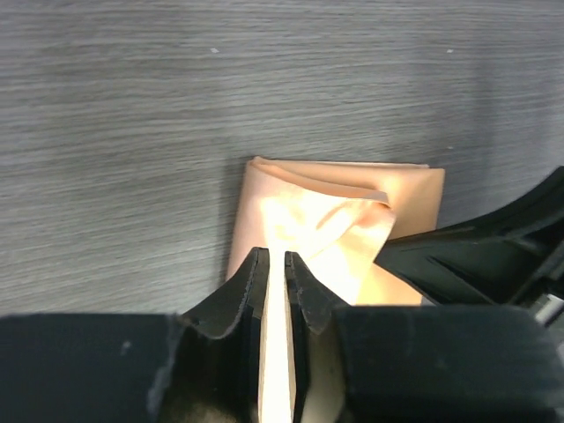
Depth to the surface at [58, 89], please. [centimeters] 15.8
farther from camera: the surface at [122, 153] or the surface at [367, 106]? surface at [367, 106]
Does the camera see the surface at [285, 393] at a greater distance than the surface at [2, 304]? Yes.
Range to the surface at [425, 263] in centimeters? 21.7
The surface at [226, 225] is how far from the camera in centimeters? 20.5
